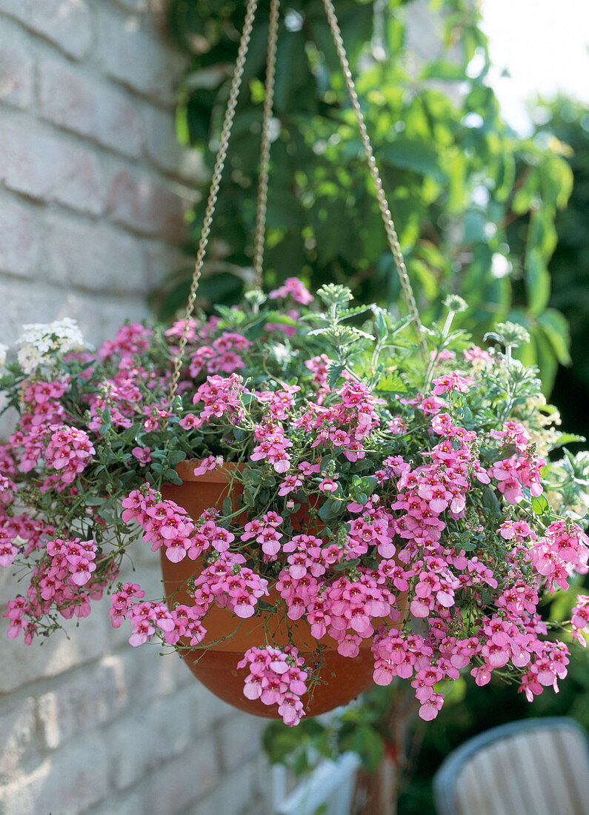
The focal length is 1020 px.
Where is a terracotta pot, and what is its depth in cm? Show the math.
Position in the image: (252, 627)
Edges: (164, 488), (318, 713)
Size in pixels = sqrt((318 - 164)**2 + (713 - 488)**2) = 273 px
Real size ~ 23.8 cm
Depth = focal length * real size / size in pixels = 1020 * 23.8 / 273 = 88.9 cm
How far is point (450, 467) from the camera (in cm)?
81.2
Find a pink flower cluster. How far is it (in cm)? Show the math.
Position in the image: (154, 618)
Edges: (112, 603), (204, 635)
Size in pixels = sqrt((204 - 112)**2 + (635 - 603)**2) = 97 px
Real size ~ 7.8 cm
Depth = focal length * real size / size in pixels = 1020 * 7.8 / 97 = 82.0 cm
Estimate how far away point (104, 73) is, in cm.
129.9
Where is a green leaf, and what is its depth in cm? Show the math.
Position in the image: (413, 157)
Edges: (381, 147), (444, 173)
Size in pixels = sqrt((444 - 381)**2 + (173 - 147)**2) = 68 px
Real size ~ 8.9 cm
Depth = focal length * real size / size in pixels = 1020 * 8.9 / 68 = 133.5 cm
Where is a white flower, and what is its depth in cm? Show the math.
Position in the image: (47, 342)
Edges: (18, 357), (78, 327)
Size in pixels = sqrt((78 - 18)**2 + (357 - 327)**2) = 67 px
Real size ~ 6.2 cm
Depth = focal length * real size / size in pixels = 1020 * 6.2 / 67 = 94.4 cm
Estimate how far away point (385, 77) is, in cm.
152.1
